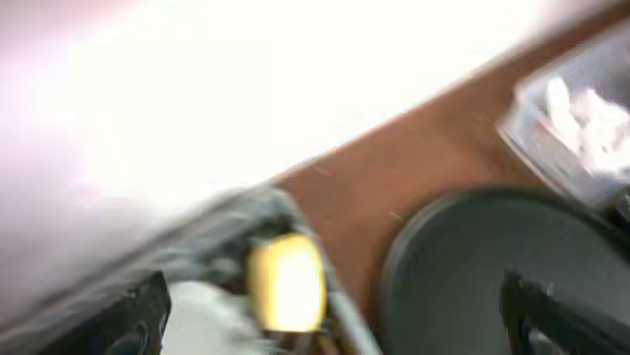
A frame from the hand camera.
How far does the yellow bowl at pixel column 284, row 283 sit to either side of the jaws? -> Probably 56 mm left.
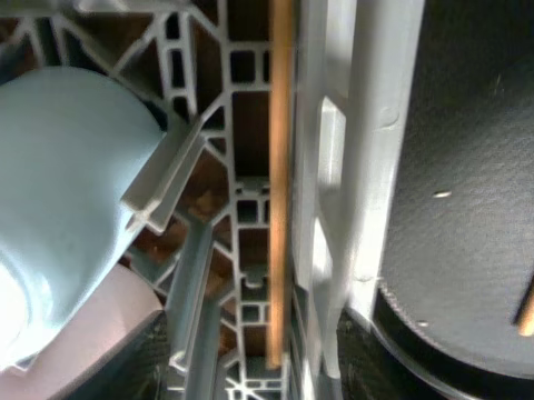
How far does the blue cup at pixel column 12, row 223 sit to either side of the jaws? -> Probably 55 mm left.
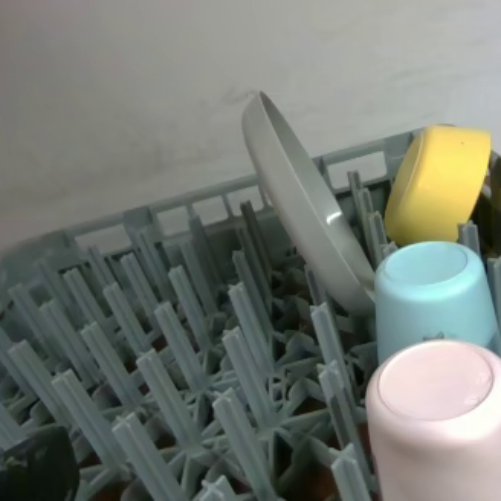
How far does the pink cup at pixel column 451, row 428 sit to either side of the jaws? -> Probably 45 mm right.
